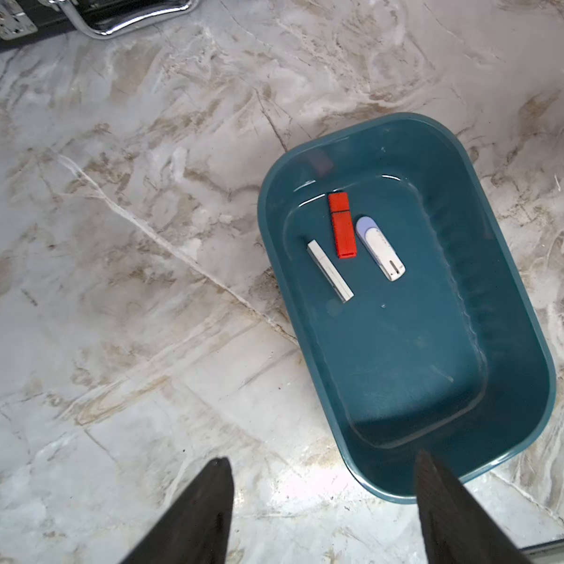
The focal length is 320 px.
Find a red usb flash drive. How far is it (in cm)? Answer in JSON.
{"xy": [344, 236], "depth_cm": 27.3}
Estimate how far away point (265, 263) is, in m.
0.277
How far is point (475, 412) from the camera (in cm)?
26.8
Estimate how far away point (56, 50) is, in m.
0.279
